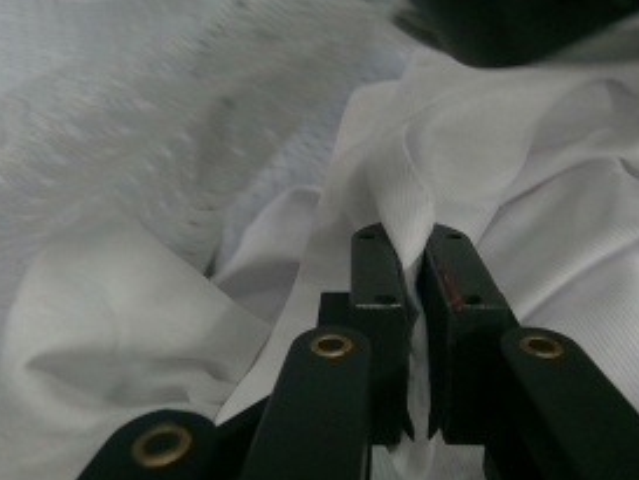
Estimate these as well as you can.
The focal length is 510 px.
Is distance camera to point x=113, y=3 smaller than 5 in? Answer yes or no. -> No
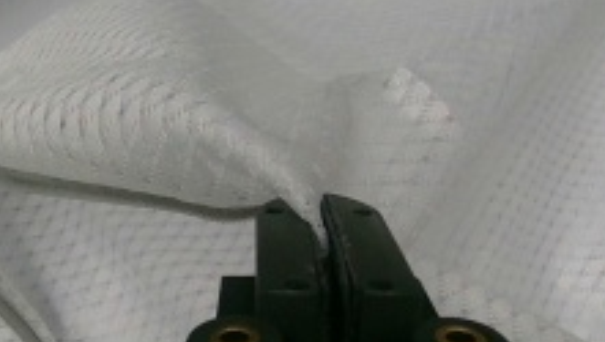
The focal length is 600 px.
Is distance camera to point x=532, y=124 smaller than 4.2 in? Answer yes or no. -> No
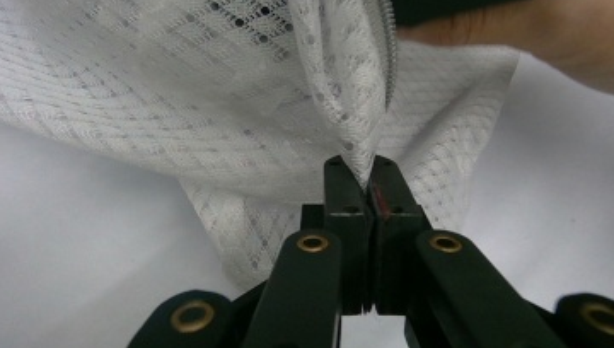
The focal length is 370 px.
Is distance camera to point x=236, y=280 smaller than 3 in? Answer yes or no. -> No
